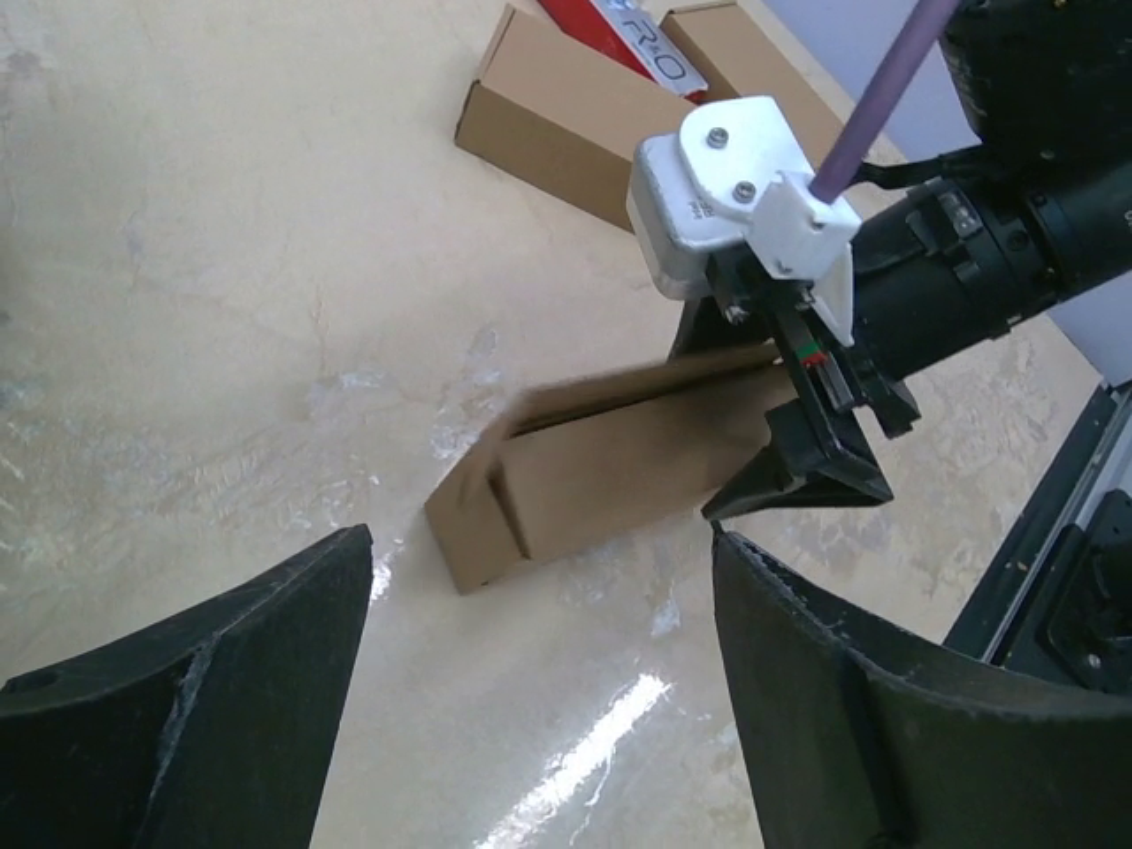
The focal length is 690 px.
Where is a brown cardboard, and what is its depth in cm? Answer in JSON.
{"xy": [556, 114], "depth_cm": 44.3}
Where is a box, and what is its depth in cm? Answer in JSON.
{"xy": [591, 458], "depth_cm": 28.6}
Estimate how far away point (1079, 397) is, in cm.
64.1
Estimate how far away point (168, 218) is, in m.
0.37
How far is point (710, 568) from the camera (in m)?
0.41
